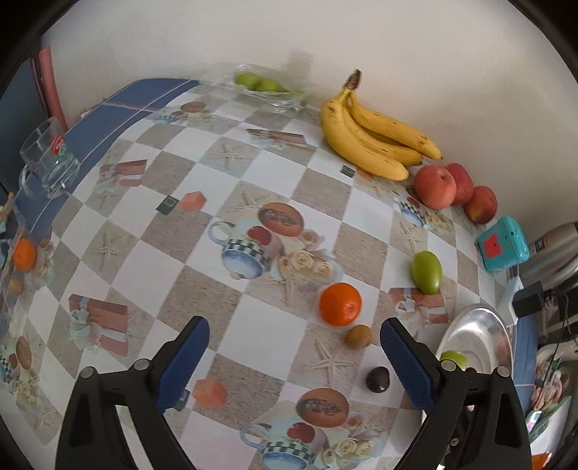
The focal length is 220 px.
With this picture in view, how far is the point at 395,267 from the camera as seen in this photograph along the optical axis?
0.25 metres

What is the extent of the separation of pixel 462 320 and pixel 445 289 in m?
0.06

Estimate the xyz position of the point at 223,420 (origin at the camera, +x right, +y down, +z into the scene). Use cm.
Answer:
(-6.1, 14.7, 15.0)

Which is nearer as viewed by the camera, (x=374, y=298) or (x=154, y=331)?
(x=154, y=331)

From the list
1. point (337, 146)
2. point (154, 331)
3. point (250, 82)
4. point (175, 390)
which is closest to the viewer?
point (175, 390)

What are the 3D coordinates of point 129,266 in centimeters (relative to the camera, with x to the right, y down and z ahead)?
(-17.3, 1.3, 18.9)

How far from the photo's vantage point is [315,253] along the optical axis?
0.24 m

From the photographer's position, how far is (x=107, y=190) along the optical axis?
0.22 meters

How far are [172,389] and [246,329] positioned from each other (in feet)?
0.43

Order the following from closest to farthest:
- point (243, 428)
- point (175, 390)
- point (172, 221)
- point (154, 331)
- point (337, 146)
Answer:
point (175, 390), point (243, 428), point (154, 331), point (172, 221), point (337, 146)

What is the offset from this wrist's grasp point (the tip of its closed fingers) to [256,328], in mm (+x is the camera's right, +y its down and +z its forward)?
(-33, 33, 64)

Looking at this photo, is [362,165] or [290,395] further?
[362,165]

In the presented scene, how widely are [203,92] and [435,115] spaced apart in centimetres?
46.8

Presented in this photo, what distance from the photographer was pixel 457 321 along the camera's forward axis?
0.659 feet

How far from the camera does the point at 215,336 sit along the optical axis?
18.4 cm

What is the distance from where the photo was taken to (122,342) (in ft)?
0.51

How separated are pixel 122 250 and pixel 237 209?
0.469 feet

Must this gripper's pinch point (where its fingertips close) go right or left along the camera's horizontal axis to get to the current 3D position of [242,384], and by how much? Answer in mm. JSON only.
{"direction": "left", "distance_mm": 44}

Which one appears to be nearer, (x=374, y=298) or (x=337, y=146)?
(x=374, y=298)

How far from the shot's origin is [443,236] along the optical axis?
295 mm

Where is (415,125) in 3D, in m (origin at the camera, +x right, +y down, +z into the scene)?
(0.238, -0.252, 0.330)

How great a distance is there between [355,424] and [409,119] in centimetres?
48.6

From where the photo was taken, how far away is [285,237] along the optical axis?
240mm

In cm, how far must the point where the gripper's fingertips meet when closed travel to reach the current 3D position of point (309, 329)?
8.3

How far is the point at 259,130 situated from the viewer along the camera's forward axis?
1.018ft

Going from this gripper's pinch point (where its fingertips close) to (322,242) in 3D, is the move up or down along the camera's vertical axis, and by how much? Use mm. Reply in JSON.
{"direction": "up", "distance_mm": 48}

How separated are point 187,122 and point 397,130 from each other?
346 mm
